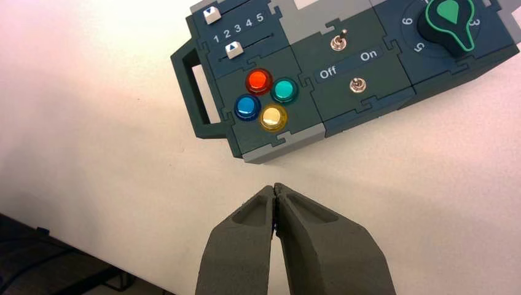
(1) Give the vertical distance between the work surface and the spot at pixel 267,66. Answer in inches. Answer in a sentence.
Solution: It's 3.4 inches up.
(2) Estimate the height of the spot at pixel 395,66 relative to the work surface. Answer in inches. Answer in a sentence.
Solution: Its height is 3.4 inches.
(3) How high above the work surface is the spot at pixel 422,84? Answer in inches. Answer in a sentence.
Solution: Its height is 3.4 inches.
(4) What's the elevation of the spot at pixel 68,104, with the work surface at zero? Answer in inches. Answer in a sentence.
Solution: Its height is 0.0 inches.
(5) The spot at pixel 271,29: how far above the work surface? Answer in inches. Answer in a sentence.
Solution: Its height is 3.4 inches.
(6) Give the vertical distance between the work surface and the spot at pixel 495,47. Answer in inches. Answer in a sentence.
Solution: Its height is 3.5 inches.
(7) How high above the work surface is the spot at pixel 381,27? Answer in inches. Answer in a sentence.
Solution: Its height is 3.3 inches.
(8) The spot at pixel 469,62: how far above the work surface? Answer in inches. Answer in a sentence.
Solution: Its height is 3.4 inches.
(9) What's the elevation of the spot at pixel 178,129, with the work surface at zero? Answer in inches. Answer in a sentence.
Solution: It's 0.0 inches up.
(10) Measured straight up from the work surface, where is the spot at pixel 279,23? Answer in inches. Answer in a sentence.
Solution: It's 3.3 inches up.
